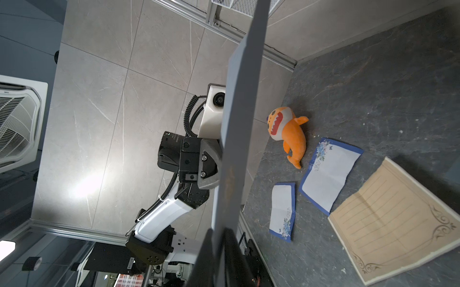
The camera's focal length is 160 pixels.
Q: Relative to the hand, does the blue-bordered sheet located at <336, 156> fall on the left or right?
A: Right.
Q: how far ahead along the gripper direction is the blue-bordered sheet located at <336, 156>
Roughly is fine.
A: ~30 cm.
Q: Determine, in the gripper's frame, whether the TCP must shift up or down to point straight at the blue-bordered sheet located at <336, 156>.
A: Down.
